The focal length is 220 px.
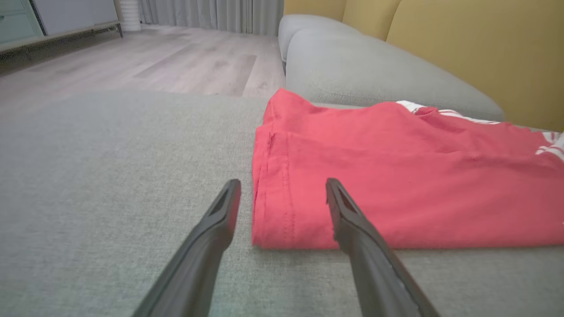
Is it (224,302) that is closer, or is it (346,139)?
(224,302)

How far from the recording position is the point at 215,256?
73mm

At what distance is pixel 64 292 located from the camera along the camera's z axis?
10.3 centimetres

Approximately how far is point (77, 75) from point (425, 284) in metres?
1.922

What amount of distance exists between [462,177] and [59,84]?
1793 millimetres

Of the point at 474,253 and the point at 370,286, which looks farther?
the point at 474,253

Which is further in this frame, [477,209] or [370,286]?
[477,209]

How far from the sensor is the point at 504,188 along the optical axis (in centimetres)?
17.3

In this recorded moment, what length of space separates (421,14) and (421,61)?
463mm

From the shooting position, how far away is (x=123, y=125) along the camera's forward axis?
22.7cm

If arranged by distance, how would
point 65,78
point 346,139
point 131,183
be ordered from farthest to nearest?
point 65,78 → point 346,139 → point 131,183

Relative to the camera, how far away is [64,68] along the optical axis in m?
1.358

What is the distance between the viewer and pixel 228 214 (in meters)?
0.083

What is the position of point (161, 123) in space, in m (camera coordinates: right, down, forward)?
(-0.133, -0.050, 0.235)

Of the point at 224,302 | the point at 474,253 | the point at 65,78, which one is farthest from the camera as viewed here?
the point at 65,78

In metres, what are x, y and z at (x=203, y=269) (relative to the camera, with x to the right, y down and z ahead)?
(-0.024, 0.031, 0.064)

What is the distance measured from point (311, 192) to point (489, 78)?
86.4cm

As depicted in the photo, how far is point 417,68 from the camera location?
637 mm

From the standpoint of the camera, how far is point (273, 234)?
12.3 cm

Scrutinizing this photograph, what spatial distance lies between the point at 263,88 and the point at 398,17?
2.937 ft

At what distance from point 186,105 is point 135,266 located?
0.222 metres

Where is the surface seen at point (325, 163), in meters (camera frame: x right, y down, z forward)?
(0.037, -0.004, 0.184)

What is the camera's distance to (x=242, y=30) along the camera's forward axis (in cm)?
304.5
